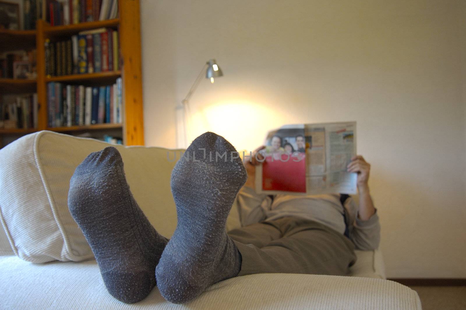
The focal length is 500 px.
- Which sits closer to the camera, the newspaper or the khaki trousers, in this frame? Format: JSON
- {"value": "khaki trousers"}
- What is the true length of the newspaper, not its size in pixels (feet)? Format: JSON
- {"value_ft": 1.5}
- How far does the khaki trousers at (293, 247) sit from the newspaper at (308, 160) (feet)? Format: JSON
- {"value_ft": 2.2}
